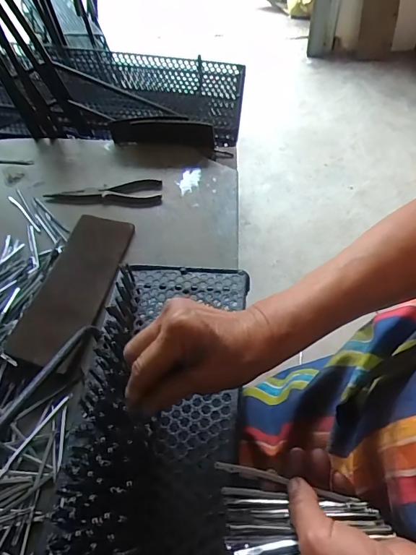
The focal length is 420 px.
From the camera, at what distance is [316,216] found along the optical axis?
4.466ft

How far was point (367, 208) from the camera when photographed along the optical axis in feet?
4.54

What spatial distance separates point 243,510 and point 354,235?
1.13 m

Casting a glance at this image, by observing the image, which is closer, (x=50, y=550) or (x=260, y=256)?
(x=50, y=550)

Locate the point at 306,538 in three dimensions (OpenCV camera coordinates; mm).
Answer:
(59, 155, 248)

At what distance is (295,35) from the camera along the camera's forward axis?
7.305 ft

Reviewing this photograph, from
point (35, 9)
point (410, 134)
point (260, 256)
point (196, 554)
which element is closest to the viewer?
point (196, 554)

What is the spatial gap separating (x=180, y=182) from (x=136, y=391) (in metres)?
0.46

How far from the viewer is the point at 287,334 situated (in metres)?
0.32

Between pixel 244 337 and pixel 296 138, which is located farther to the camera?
pixel 296 138

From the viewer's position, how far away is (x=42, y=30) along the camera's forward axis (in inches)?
31.33

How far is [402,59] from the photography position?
2.01 metres

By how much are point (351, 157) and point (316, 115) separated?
30.7 cm

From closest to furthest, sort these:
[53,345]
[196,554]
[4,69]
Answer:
[196,554] < [53,345] < [4,69]

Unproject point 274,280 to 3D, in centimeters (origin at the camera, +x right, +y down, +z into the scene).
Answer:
(19.5, 0.7, 121.4)

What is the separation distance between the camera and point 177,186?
687 mm

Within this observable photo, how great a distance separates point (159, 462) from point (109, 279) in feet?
0.94

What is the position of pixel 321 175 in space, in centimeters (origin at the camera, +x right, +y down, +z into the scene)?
(40.7, -36.5, 148.5)

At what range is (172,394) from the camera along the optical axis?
1.021 feet

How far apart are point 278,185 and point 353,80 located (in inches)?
33.13

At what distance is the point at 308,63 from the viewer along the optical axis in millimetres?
2054

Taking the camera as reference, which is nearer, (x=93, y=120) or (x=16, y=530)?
(x=16, y=530)

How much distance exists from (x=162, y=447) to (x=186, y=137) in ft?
1.79
